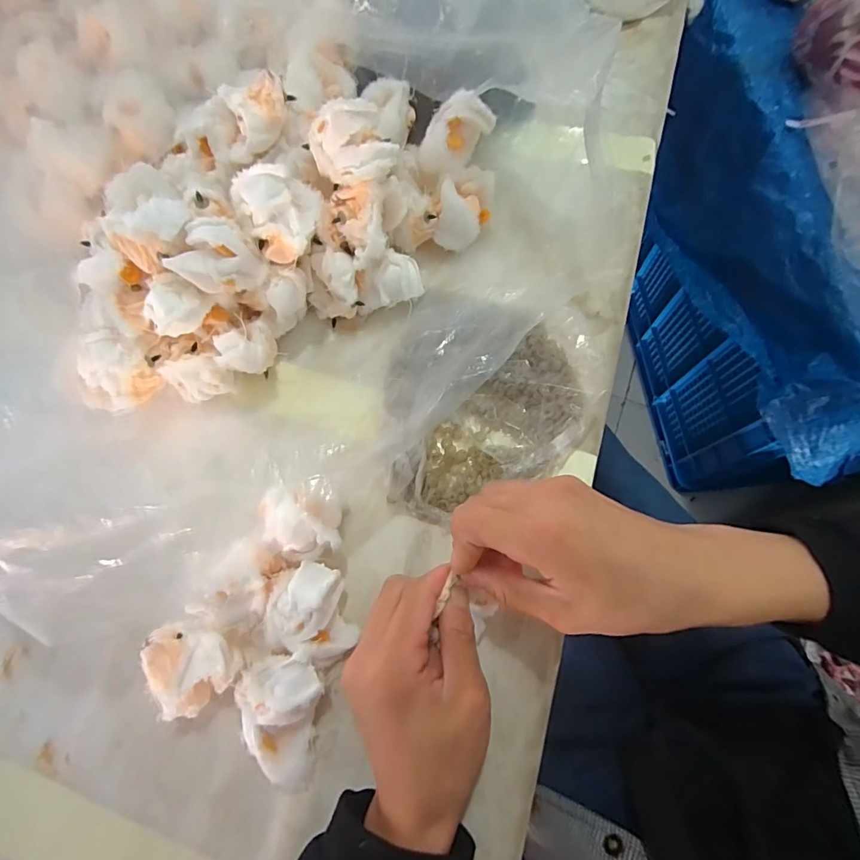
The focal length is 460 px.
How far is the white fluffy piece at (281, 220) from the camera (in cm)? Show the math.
Edge pixels: (250, 166), (305, 254)
Real span ~ 7.4 cm
Span in pixels = sqrt((305 - 250)**2 + (254 - 166)**2) = 104 px
Distance = focal length * real span / span in pixels = 460 * 7.4 / 104 = 32.7 cm
